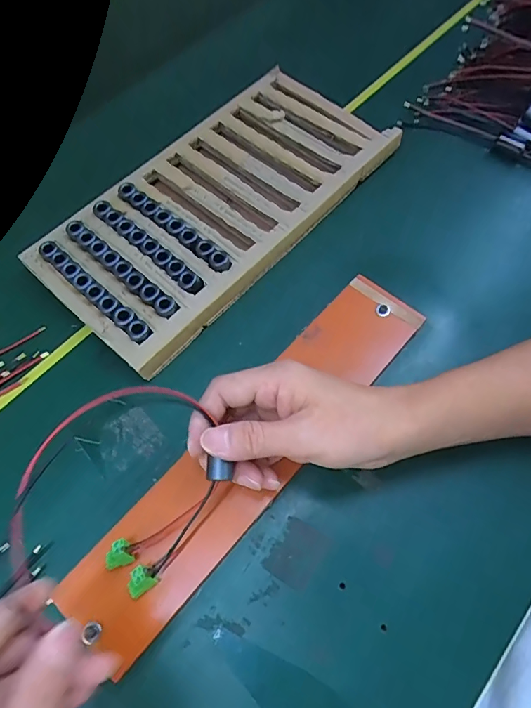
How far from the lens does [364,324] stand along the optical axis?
14.84 inches

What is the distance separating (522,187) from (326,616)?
444 millimetres

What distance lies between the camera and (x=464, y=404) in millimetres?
275

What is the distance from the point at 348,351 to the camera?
0.367 m

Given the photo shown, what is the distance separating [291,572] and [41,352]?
275mm

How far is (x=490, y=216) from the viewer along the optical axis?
43.7 cm

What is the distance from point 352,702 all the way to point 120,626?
0.504ft

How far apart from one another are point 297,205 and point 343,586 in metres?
0.331

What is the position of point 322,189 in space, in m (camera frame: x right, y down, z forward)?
(0.055, -0.159, 0.422)

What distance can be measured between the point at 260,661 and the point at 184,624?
0.055 metres

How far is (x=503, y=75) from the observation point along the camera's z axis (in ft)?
1.531

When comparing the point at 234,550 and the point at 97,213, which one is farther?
the point at 97,213

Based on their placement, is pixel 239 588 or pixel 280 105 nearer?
pixel 239 588

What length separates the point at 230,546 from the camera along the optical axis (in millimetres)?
309

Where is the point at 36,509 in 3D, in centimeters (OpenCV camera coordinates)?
(-17.1, 11.6, 32.5)

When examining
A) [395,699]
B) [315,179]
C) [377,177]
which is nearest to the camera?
[395,699]

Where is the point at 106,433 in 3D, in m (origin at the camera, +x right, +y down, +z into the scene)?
(-0.128, 0.064, 0.350)

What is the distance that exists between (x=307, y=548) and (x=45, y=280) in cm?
31.7

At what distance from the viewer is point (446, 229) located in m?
0.442

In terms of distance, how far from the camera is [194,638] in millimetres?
288

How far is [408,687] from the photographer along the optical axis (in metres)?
0.270

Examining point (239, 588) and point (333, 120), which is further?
point (333, 120)

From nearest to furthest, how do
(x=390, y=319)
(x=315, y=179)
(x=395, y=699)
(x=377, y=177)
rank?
(x=395, y=699), (x=390, y=319), (x=315, y=179), (x=377, y=177)
